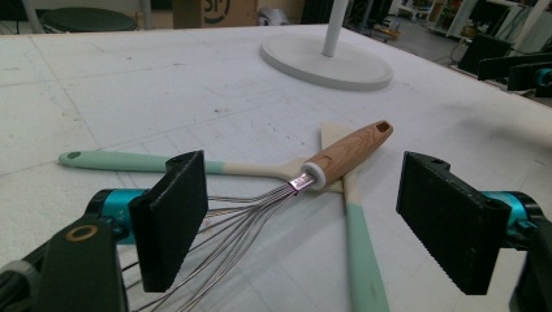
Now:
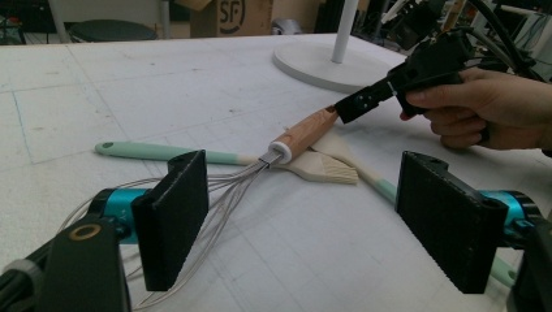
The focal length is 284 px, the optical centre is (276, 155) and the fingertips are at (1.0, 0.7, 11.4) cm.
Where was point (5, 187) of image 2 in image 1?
out of view
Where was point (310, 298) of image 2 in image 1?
out of view
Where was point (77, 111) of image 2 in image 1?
[39, 114]
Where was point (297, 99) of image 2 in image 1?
[287, 97]
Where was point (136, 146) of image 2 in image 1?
[107, 155]
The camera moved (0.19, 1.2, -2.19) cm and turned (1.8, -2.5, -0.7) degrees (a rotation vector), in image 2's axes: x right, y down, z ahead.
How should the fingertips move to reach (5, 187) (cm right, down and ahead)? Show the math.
Same point in image 1: out of view, so can't triangulate
Depth ≈ 17.5 cm
Right of the camera ≈ -16.9 cm
Down from the camera ≈ 2.0 cm
Offset = (right, down, depth) − fingertips = (-16.9, 2.0, 17.5) − (1.0, 0.7, 11.4) = (-17.9, 1.3, 6.1) cm
Between the fingers? no
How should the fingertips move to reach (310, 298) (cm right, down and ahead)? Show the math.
Same point in image 1: out of view, so can't triangulate
Depth ≈ 14.9 cm
Right of the camera = (x − centre x) × depth ÷ focal length = (310 − 276) × 14.9 ÷ 284 = 1.8 cm
Down from the camera = (y − centre y) × depth ÷ focal length = (298 − 155) × 14.9 ÷ 284 = 7.5 cm
Offset = (right, down, depth) − fingertips = (1.8, 7.5, 14.9) − (1.0, 0.7, 11.4) = (0.8, 6.8, 3.5) cm
Between the fingers? no
